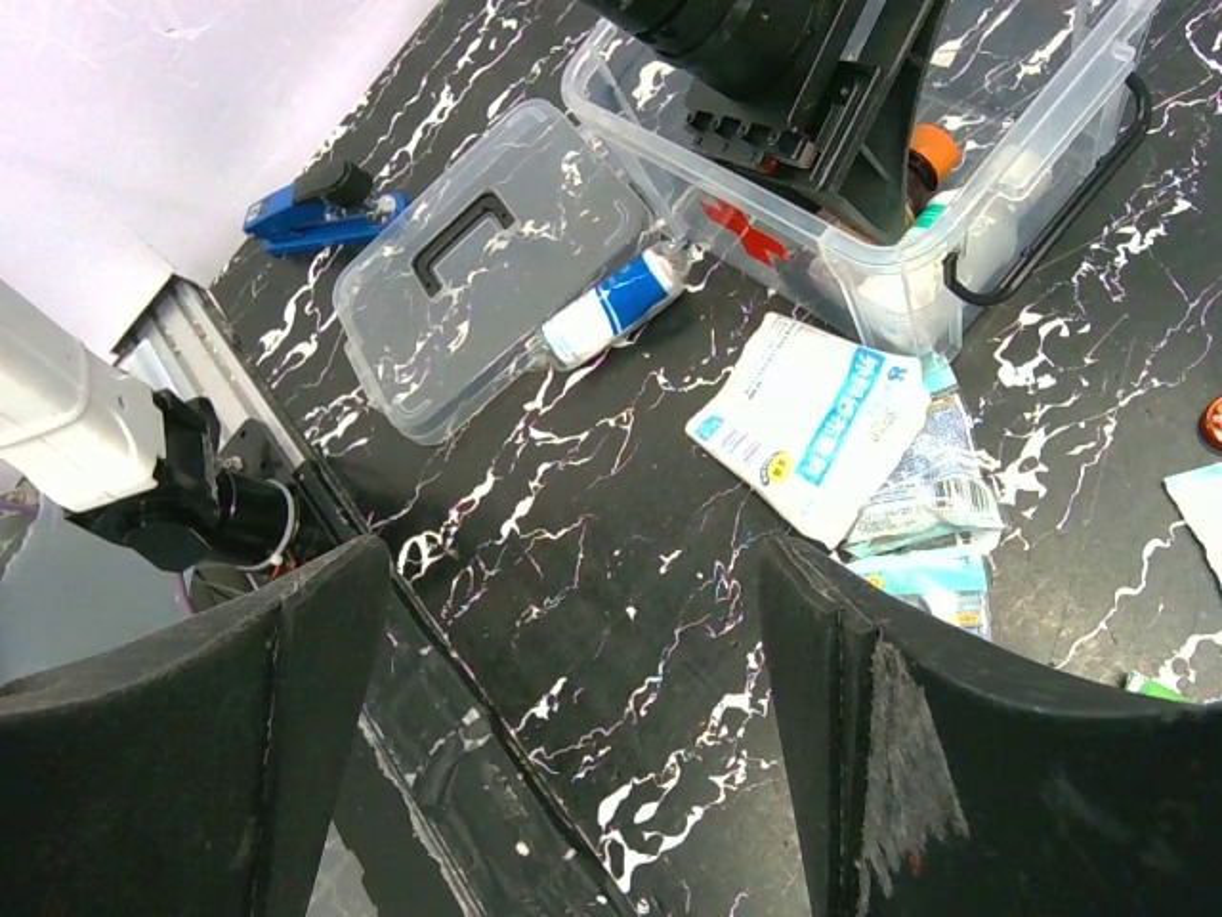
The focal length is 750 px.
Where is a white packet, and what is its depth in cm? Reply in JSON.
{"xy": [816, 415], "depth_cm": 36.7}
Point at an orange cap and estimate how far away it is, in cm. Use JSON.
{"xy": [936, 144], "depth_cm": 36.6}
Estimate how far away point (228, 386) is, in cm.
62.0
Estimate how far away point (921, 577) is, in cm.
33.6
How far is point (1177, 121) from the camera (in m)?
0.358
